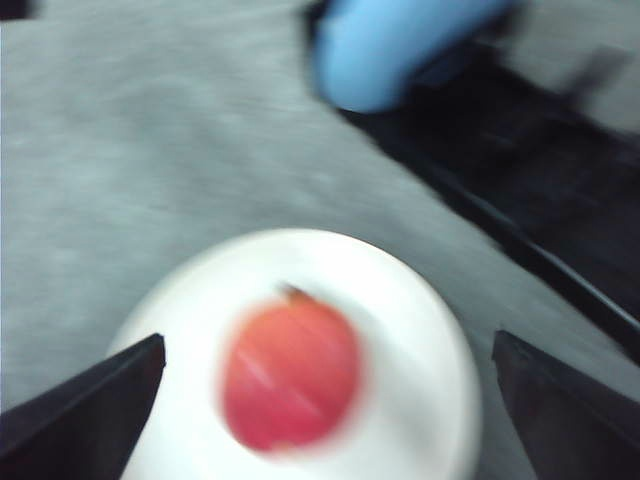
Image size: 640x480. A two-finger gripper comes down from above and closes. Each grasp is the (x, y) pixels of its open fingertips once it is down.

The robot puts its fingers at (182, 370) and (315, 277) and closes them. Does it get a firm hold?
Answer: No

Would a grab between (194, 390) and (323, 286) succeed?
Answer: No

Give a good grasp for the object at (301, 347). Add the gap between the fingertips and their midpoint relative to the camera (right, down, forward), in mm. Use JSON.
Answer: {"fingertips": [[228, 439], [358, 321]], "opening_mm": 90, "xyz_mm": [-17, 74, 241]}

